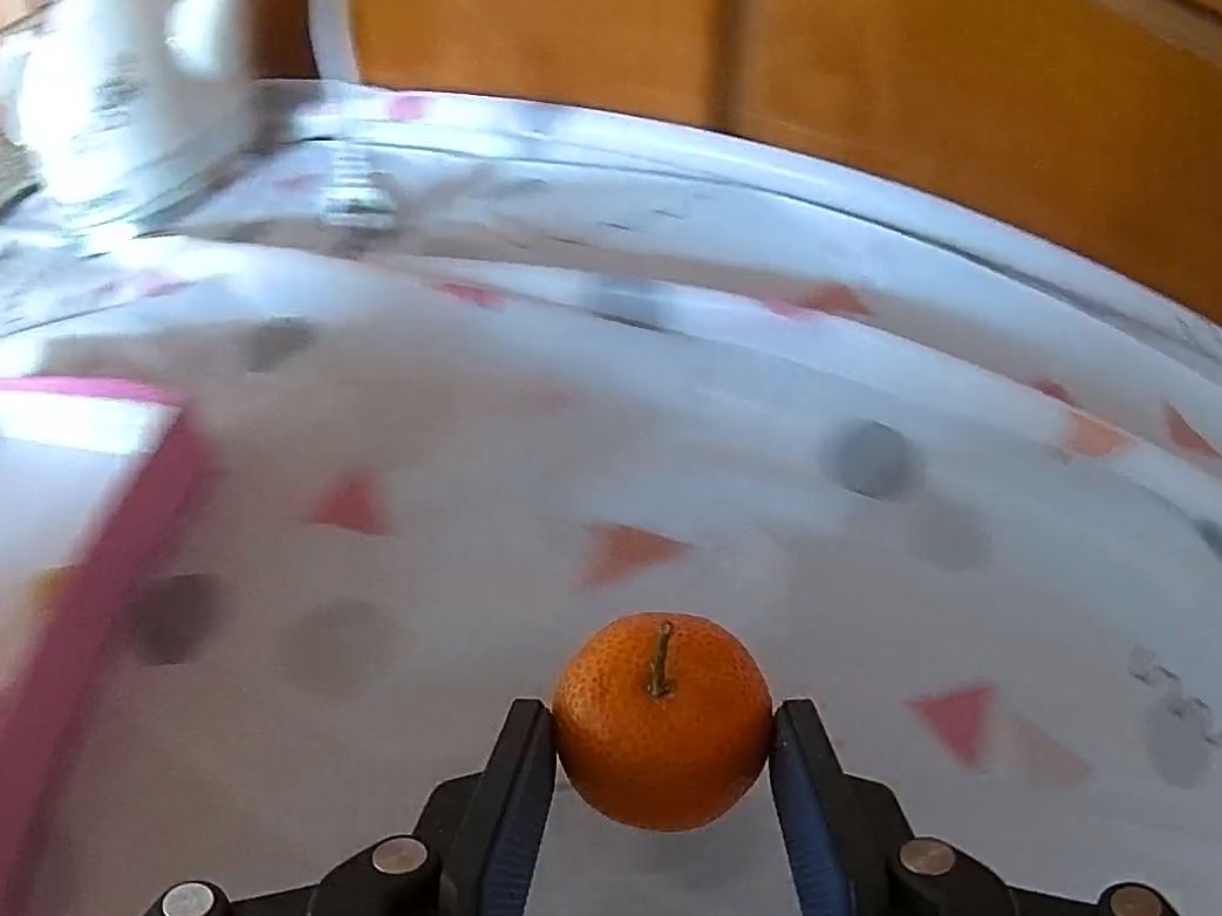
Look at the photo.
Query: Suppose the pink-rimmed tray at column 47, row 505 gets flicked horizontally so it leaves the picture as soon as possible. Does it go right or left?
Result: Left.
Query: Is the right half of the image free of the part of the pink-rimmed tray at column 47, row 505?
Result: Yes.
